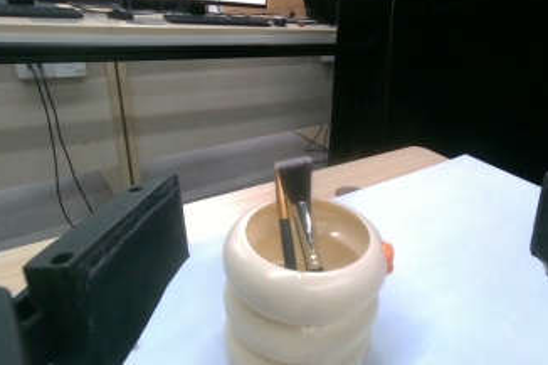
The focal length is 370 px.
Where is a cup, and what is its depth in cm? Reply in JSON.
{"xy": [305, 290], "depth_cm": 19.0}
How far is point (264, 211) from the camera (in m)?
0.25
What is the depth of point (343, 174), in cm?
56.9
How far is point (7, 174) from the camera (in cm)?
111.6
